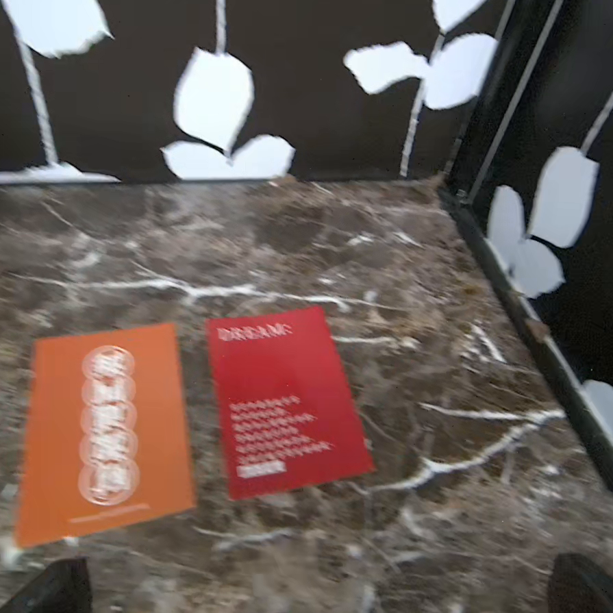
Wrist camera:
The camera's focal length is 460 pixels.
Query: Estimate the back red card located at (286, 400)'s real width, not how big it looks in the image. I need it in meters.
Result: The width across the back red card located at (286, 400) works out to 0.099 meters.
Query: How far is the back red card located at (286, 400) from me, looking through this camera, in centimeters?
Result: Measured from the camera, the back red card located at (286, 400) is 34.2 centimeters away.
